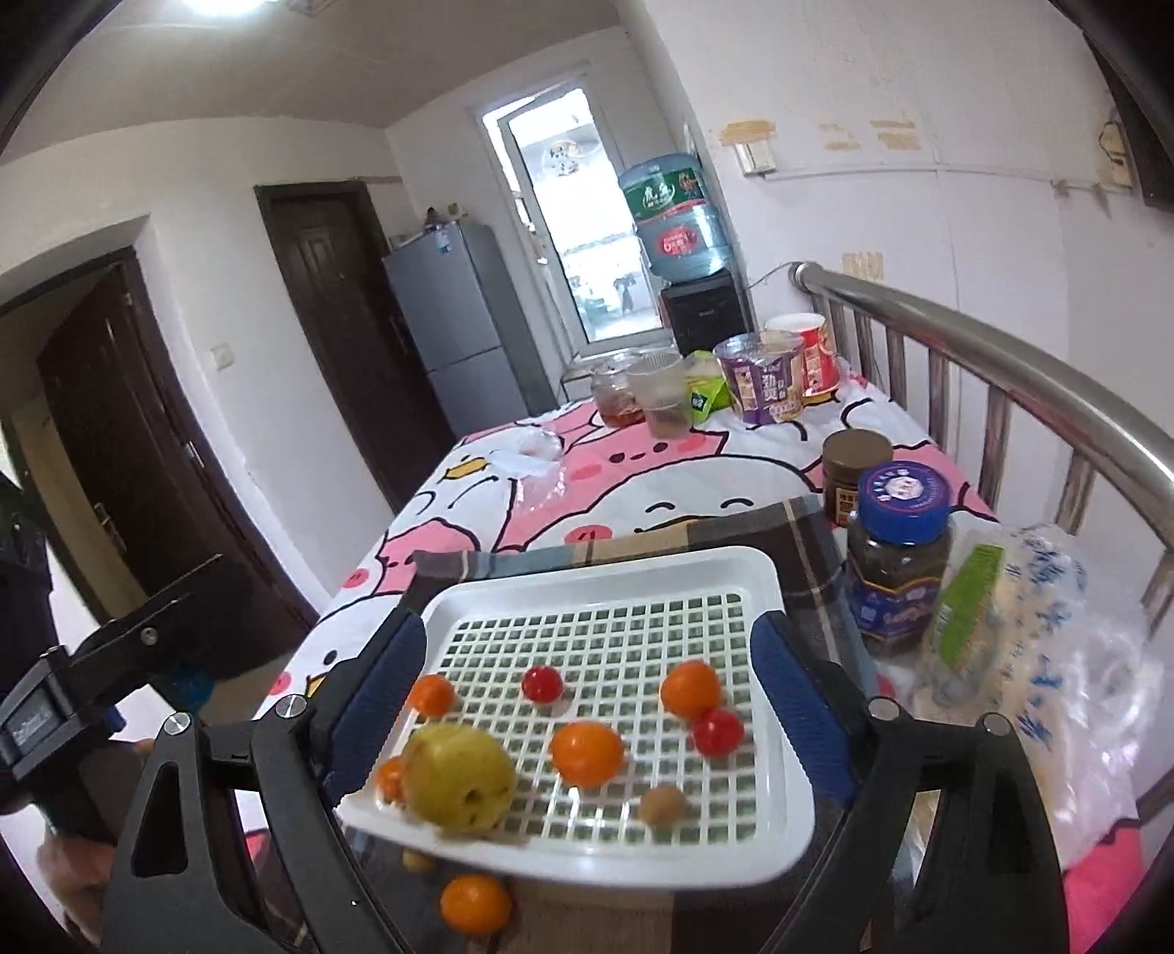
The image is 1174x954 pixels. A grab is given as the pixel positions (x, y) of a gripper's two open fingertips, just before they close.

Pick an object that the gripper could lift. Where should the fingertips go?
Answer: [[517, 716], [575, 669]]

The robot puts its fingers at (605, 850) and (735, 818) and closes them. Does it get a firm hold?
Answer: No

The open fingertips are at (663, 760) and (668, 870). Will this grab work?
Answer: No

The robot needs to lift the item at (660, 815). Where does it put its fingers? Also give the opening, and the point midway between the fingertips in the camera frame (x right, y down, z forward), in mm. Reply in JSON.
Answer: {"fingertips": [[626, 829], [702, 790]], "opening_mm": 49, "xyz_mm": [46, 181, 205]}

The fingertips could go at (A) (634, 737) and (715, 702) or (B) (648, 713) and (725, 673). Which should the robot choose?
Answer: B

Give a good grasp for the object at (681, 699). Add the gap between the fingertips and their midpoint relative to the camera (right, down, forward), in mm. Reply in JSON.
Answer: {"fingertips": [[663, 738], [744, 703]], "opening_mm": 56, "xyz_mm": [76, 144, 248]}

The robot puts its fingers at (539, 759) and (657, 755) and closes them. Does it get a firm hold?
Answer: Yes

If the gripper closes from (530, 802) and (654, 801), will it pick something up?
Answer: No

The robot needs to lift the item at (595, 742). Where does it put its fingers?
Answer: [[553, 792], [639, 737]]

